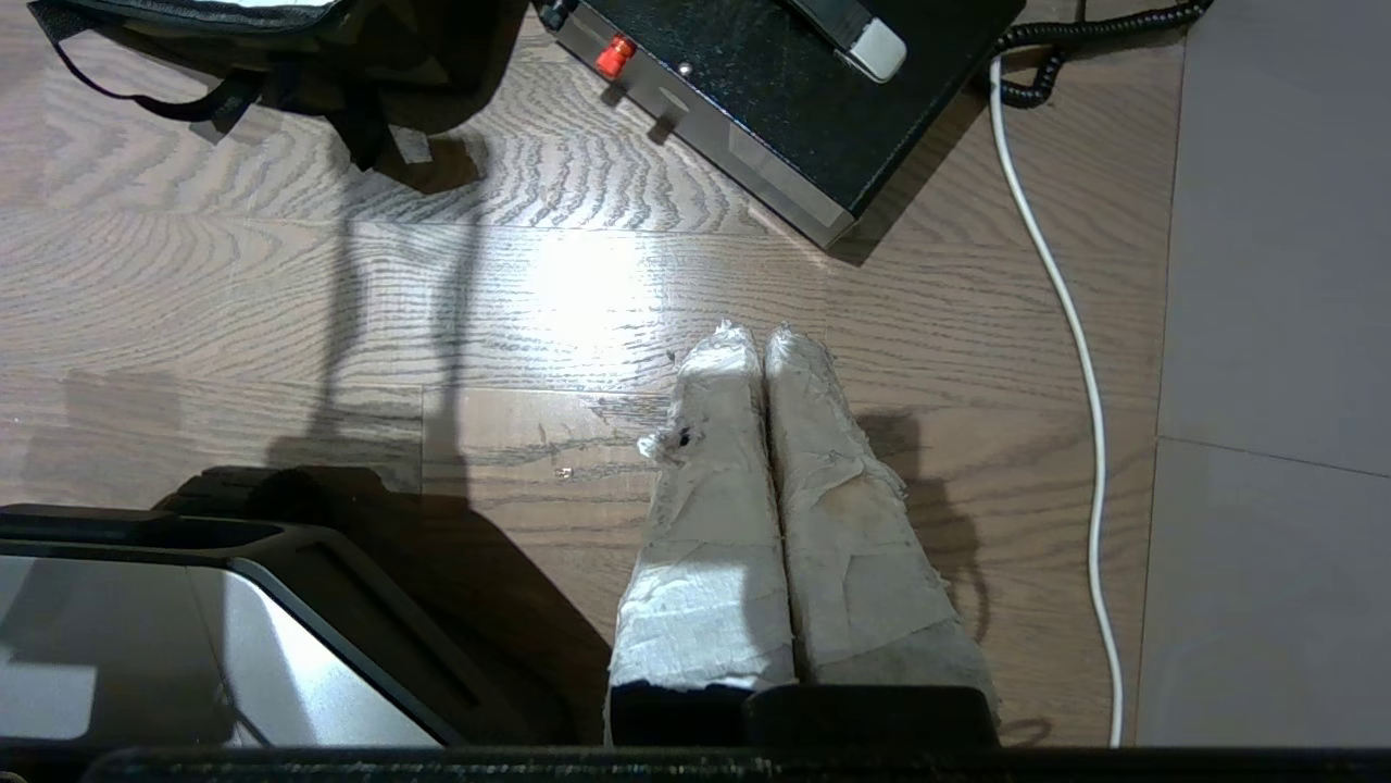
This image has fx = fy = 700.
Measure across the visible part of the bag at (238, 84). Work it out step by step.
Real span ≈ 33.5 cm
Edges: (87, 84), (496, 84)
Span in pixels = 496 - 87 = 409 px
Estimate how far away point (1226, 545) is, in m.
0.493
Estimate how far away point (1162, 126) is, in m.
0.558
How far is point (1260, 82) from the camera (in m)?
0.476
